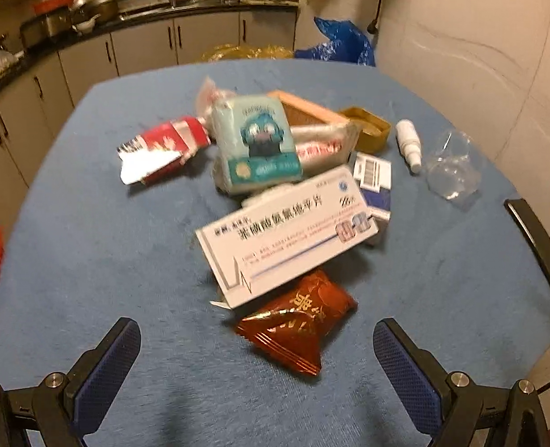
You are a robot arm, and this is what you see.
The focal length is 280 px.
Query: Estimate depth: point (240,36).
Result: 132.9 centimetres
Query: Say how far point (240,36) is from point (455,331).
Result: 168.3 centimetres
Query: Tell me the distance from the viewpoint to point (314,85).
Result: 45.6 centimetres
Query: With point (60,284) as zero, what's the depth of point (389,110)?
Result: 25.7 centimetres
Query: Camera-to-point (299,411) range?
Result: 13.4 centimetres
Query: Please report the distance between the lens and point (455,331).
Result: 17.2 centimetres
